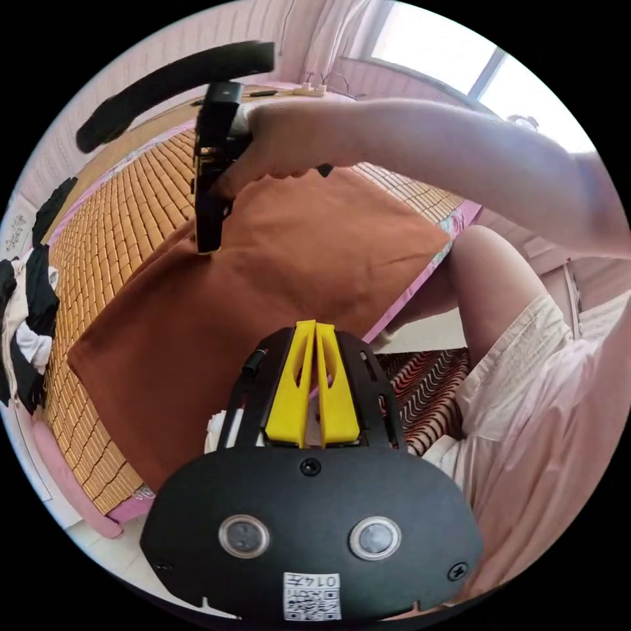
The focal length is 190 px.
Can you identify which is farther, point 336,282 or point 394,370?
point 394,370

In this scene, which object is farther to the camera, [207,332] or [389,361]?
[389,361]

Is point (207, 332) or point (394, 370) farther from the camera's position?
point (394, 370)

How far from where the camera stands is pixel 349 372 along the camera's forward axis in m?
0.09

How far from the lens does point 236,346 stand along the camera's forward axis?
0.20 m

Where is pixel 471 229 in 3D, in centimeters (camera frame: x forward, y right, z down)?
(32.4, 37.7, -22.7)

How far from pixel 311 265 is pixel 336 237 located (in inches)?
2.49

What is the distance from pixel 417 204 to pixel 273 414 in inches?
19.06

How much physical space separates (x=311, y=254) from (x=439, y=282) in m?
0.39

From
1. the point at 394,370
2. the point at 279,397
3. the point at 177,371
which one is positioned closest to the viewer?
the point at 279,397

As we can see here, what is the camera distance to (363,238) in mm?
257

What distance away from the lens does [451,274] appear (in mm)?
366

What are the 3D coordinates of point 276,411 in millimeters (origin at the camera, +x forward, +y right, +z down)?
(68, -16, 36)

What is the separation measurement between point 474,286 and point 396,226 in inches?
7.83

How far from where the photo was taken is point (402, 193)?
0.34m

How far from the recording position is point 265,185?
0.859 ft

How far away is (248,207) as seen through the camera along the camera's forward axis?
24.8 centimetres

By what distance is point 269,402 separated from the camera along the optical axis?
70 mm

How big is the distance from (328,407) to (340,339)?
1.72 inches

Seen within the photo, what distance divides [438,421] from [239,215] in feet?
1.50

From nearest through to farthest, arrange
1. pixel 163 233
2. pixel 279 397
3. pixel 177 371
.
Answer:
pixel 279 397
pixel 177 371
pixel 163 233

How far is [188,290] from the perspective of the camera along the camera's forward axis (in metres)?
0.20

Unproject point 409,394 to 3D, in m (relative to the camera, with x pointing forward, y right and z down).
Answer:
(0.348, 0.194, 0.152)
